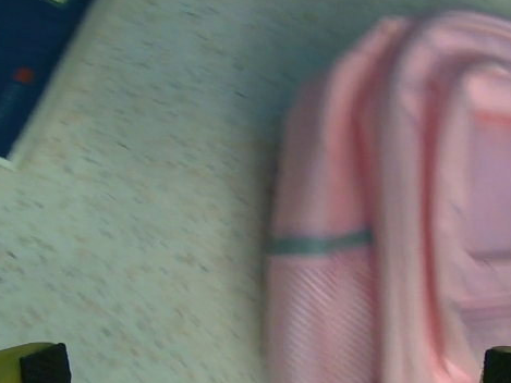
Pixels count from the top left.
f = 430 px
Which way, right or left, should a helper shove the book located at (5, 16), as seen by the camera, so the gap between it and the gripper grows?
left
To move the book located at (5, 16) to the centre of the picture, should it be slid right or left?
right
